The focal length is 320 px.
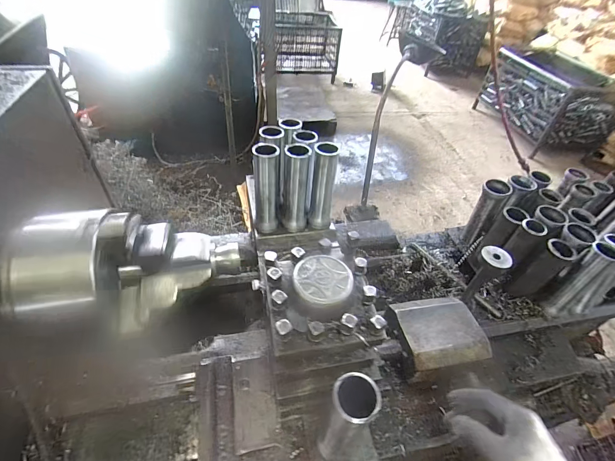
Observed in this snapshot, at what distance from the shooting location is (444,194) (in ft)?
7.687

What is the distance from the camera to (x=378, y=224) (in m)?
0.840

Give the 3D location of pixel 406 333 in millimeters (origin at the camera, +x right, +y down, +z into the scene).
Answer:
(160, 166, 511)

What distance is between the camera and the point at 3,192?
0.563 m

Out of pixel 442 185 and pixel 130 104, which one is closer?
pixel 130 104

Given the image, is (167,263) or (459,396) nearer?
(459,396)

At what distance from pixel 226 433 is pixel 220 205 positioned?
156.9cm

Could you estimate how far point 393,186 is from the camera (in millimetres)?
2285

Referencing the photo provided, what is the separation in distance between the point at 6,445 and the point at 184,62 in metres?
2.244

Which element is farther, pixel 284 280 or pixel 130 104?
pixel 130 104

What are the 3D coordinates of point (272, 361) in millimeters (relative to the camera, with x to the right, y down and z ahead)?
(-61, 229, 555)

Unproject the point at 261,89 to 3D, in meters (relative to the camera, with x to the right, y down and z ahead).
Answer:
(-0.307, -0.934, 2.106)

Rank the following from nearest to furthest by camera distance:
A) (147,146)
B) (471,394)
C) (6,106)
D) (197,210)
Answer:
(471,394)
(6,106)
(197,210)
(147,146)

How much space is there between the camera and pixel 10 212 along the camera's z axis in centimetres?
58.6

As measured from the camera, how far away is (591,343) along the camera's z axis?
973 millimetres

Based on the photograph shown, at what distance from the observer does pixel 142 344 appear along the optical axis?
56.0 cm

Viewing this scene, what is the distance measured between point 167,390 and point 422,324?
442mm

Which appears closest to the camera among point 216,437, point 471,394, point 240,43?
point 471,394

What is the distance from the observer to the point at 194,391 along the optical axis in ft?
1.752

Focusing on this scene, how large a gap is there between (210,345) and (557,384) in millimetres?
943

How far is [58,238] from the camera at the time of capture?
426 mm

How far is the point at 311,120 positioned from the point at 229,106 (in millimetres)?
996

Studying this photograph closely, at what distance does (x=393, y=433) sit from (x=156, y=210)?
1.391 metres
